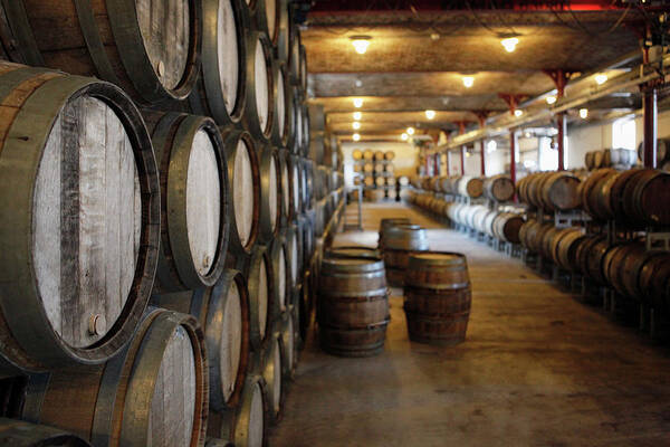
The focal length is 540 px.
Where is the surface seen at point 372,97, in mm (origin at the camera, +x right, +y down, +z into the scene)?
(1167, -3918, 16859)

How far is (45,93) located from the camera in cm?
105

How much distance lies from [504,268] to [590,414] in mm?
7168

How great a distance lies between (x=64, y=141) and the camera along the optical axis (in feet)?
3.73

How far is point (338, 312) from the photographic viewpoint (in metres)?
5.35

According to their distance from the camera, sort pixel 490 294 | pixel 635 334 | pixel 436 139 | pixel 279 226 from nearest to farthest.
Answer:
pixel 279 226 < pixel 635 334 < pixel 490 294 < pixel 436 139

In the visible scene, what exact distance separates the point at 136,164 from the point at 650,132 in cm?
926

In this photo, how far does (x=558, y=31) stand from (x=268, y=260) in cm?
841

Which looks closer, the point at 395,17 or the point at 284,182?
the point at 284,182

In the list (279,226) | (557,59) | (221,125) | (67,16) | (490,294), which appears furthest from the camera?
(557,59)

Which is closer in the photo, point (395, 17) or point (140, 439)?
point (140, 439)

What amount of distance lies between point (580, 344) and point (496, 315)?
1.43 meters

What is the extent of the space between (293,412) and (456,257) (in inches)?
110

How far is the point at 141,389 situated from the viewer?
4.70 ft

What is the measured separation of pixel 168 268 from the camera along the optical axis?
185 centimetres

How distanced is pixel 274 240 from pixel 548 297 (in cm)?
597

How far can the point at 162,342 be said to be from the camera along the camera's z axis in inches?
62.1

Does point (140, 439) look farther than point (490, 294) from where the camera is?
No

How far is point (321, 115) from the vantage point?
9.11 metres

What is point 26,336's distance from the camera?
1030 millimetres

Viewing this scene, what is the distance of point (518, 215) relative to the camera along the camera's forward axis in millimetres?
12586

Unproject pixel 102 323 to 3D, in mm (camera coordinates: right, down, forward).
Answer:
(-554, 238, 1285)

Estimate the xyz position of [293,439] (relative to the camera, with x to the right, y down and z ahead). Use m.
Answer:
(-0.29, 1.52, 3.79)
